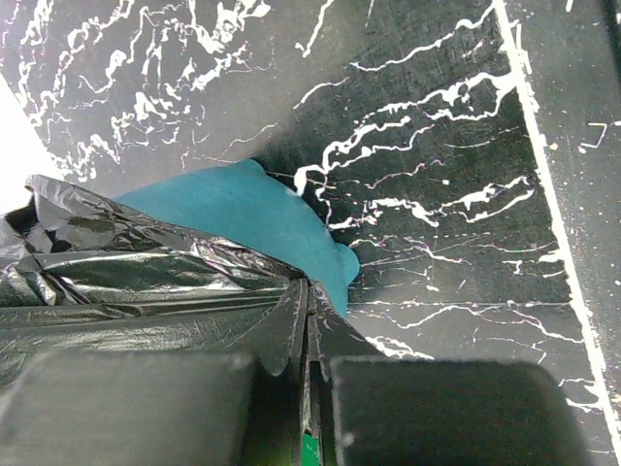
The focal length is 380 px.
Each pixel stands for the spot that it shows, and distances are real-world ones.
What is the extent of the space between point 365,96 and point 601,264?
0.581 feet

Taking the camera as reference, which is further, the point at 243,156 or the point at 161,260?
the point at 243,156

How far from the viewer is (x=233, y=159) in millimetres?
359

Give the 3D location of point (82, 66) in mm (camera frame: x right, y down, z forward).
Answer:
(-275, -204, 449)

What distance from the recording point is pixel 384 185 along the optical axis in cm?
27.4

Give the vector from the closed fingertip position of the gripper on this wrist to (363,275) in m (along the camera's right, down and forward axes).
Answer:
(0.046, 0.014, 0.177)

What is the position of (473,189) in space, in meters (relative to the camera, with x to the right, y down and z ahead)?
(0.101, -0.029, 0.237)

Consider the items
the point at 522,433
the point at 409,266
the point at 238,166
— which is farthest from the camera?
the point at 238,166

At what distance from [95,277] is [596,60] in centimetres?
25.9

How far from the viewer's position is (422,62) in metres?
0.221

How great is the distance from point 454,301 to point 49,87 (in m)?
0.595

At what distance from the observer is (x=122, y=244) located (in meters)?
0.173

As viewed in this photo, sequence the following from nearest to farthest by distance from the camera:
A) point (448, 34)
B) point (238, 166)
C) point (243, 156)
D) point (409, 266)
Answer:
point (448, 34), point (409, 266), point (238, 166), point (243, 156)

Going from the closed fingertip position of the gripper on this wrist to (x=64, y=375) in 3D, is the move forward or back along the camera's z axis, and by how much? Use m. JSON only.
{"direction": "back", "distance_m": 0.117}

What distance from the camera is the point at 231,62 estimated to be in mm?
307

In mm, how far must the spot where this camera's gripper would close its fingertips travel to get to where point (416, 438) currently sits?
115

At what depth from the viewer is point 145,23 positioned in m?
0.348

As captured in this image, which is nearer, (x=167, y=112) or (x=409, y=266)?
(x=409, y=266)

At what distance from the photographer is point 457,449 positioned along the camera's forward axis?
30 millimetres

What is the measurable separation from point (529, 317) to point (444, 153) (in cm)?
12.5

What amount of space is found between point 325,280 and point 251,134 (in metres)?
0.147

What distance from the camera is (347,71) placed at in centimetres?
25.1

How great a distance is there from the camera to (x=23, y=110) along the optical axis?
0.622m

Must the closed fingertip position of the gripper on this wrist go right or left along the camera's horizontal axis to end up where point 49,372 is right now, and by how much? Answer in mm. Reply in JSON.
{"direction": "left", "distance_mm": 21}

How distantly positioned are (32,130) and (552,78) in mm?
754

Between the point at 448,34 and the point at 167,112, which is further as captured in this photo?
the point at 167,112

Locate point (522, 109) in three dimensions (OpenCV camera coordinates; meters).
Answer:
(0.114, -0.069, 0.202)
